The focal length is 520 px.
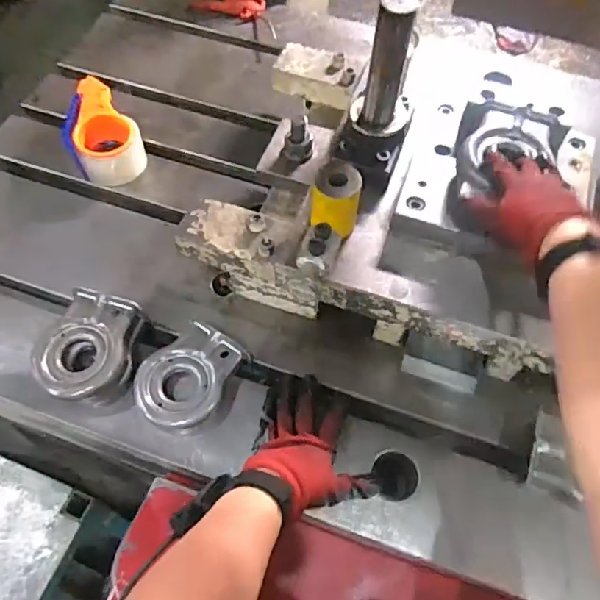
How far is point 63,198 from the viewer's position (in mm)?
725

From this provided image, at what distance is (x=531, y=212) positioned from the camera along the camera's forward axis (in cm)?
43.1

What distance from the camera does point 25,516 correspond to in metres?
0.866

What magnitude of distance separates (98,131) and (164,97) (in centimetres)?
14.1

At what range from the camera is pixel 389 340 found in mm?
624

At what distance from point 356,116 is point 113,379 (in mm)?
413

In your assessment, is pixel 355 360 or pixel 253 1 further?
pixel 253 1

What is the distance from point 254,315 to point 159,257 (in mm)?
156

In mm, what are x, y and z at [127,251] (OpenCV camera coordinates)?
(-236, -66, 717)

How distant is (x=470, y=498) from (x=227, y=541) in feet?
1.028

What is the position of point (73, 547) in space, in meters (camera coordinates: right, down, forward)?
(-0.389, 0.424, 0.885)

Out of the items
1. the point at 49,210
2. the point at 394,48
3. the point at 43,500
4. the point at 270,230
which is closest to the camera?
the point at 394,48

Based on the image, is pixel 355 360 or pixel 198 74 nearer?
pixel 355 360

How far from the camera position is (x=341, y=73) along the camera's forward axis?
2.435 ft

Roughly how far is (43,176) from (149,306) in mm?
263

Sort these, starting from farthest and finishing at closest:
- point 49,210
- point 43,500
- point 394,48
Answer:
point 43,500 > point 49,210 > point 394,48

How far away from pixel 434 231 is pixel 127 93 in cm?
53.1

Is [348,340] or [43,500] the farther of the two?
[43,500]

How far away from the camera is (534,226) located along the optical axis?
0.424 metres

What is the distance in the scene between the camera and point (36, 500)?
34.59 inches

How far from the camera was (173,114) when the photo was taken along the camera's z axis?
78.7 cm

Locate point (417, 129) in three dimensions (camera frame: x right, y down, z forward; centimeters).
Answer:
(17.4, -25.4, 78.3)

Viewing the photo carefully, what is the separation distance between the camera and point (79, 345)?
59.5cm
